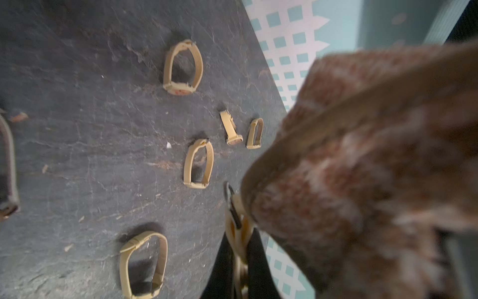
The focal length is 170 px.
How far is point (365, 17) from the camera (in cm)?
32.6
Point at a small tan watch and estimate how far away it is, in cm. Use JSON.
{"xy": [201, 142], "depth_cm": 31.2}
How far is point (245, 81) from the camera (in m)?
0.46
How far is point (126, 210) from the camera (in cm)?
21.9
